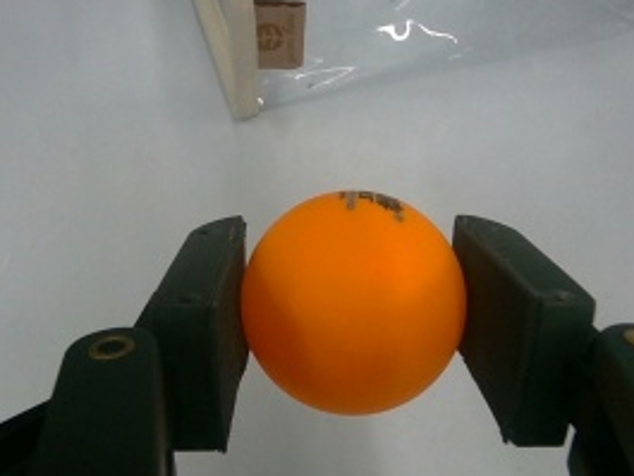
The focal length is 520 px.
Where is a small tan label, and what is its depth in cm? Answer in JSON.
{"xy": [281, 13], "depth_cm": 17.3}
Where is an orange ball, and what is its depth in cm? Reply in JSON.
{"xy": [352, 283], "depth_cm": 8.9}
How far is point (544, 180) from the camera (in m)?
0.209
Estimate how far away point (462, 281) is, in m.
0.100
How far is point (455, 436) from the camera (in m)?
0.191
